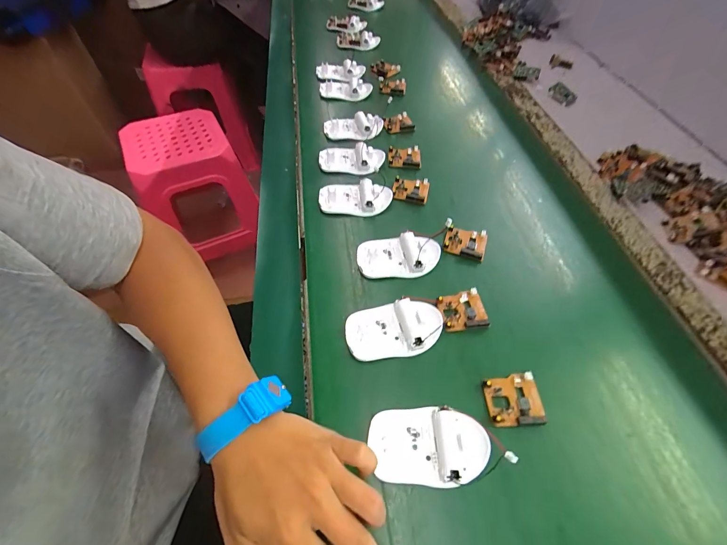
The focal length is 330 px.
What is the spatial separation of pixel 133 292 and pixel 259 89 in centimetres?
124.9

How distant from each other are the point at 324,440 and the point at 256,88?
1.392 meters

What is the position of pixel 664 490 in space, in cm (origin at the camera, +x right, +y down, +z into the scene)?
(24.2, 17.5, 26.1)

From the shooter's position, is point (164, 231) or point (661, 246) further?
point (661, 246)

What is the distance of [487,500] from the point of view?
0.256 meters

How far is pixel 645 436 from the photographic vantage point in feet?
0.933

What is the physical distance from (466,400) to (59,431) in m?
0.368

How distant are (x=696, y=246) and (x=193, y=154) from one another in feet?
3.723

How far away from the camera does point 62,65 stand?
1.341 meters

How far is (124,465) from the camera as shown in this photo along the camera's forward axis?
0.345 metres

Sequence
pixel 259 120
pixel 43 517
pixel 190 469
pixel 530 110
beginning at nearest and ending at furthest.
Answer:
1. pixel 43 517
2. pixel 190 469
3. pixel 530 110
4. pixel 259 120

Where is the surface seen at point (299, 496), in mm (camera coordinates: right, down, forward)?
(-41, 144, 208)

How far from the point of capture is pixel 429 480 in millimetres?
261

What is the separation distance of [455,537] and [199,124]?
1204 millimetres

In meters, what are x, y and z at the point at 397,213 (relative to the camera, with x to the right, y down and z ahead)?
(0.047, -0.081, 0.445)

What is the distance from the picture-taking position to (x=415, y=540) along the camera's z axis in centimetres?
24.0

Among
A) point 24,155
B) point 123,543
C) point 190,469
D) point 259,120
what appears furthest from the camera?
point 259,120

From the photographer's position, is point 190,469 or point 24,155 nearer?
point 24,155

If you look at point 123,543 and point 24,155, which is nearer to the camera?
point 24,155

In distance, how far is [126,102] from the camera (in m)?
1.513

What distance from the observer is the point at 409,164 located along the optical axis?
0.498 m

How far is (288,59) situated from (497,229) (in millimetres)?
562

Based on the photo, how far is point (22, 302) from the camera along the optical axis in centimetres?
23.3
